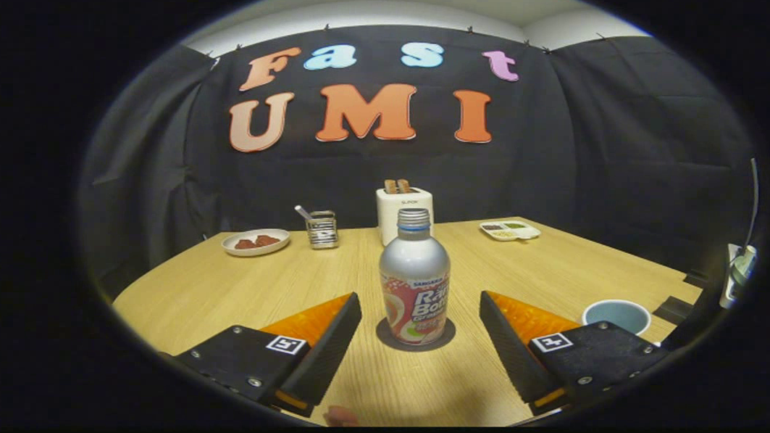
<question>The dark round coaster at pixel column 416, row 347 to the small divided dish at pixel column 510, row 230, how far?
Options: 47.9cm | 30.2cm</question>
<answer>47.9cm</answer>
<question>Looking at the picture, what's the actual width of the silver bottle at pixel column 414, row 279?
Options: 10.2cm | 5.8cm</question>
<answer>5.8cm</answer>
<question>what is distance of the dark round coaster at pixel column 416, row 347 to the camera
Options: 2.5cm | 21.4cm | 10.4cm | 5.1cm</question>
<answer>21.4cm</answer>
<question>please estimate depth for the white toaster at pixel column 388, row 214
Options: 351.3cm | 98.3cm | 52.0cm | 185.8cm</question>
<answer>52.0cm</answer>
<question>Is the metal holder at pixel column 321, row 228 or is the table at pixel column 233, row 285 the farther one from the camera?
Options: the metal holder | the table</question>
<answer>the metal holder</answer>
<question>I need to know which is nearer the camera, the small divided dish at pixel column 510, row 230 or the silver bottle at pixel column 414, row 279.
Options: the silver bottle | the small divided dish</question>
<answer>the silver bottle</answer>
